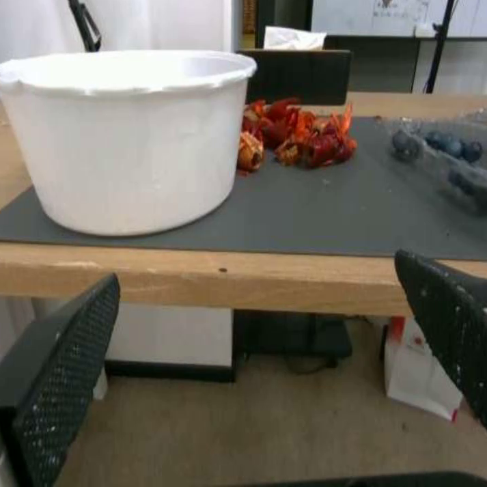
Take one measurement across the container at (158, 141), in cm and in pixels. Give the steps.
True size ~ 17.2 cm
Opposite edges: (20, 148), (238, 138)
Apparent size = sqrt((238 - 20)**2 + (148 - 138)**2) = 218 px
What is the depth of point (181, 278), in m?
0.234
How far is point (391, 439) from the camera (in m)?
1.016
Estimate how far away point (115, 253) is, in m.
0.252
